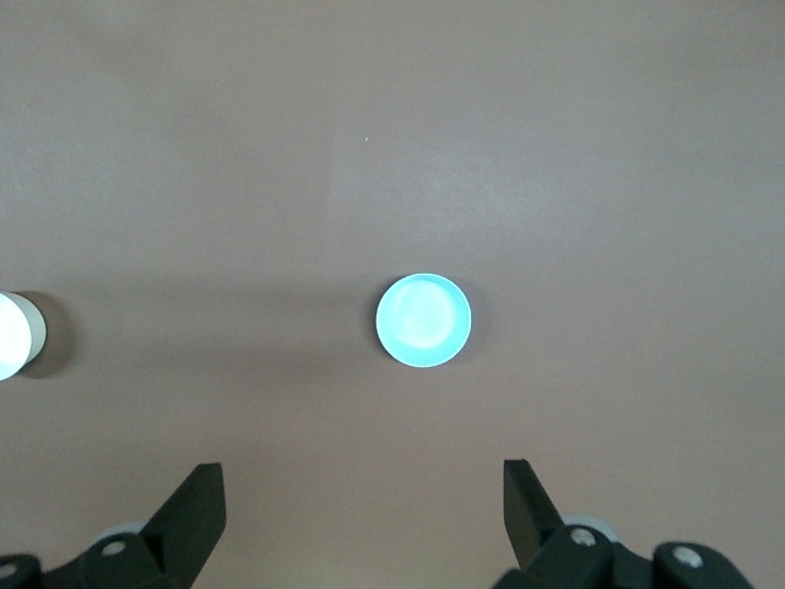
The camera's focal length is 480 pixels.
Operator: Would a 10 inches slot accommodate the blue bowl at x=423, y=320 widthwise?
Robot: Yep.
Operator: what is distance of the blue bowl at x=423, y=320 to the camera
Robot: 24.6 inches.
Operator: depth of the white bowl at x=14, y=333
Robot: 22.7 inches.
